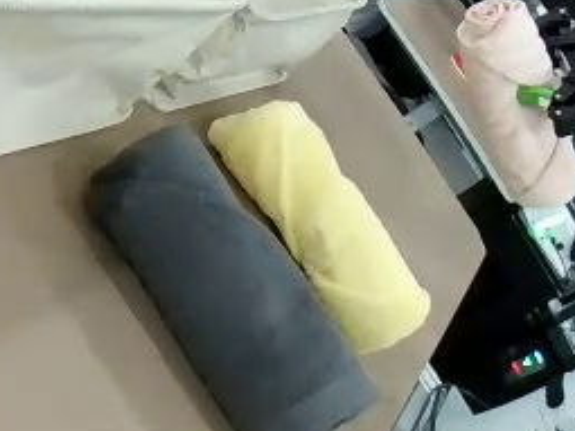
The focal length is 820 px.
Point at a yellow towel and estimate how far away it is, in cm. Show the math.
Position in the image: (273, 147)
Edge pixels: (248, 112), (405, 335)
Apparent size = √((405 - 248)² + (335 - 112)²) = 273 px
True size ≈ 21.4 cm
Distance = focal length · true size / apparent size = 820 · 21.4 / 273 = 64.3 cm
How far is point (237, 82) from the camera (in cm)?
72.8
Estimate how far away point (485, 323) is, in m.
2.16
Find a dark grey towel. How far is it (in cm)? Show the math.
Position in the image: (253, 330)
Edge pixels: (172, 329), (286, 253)
Apparent size = √((286 - 172)² + (329 - 253)²) = 137 px
True size ≈ 8.3 cm
Distance = focal length · true size / apparent size = 820 · 8.3 / 137 = 49.7 cm
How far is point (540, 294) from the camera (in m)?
1.93
